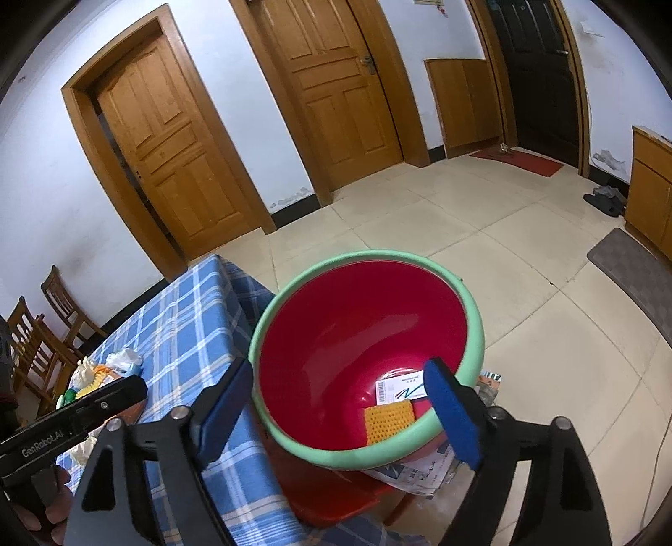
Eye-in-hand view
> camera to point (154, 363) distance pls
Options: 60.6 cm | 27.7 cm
27.7 cm
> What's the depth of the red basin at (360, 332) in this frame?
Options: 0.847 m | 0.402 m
0.402 m
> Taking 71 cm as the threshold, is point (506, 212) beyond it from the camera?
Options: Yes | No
Yes
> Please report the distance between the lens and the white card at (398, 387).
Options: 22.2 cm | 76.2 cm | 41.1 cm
41.1 cm
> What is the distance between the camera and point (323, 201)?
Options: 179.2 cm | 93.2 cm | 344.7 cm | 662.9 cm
179.2 cm
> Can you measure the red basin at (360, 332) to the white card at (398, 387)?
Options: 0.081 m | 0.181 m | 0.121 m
0.121 m
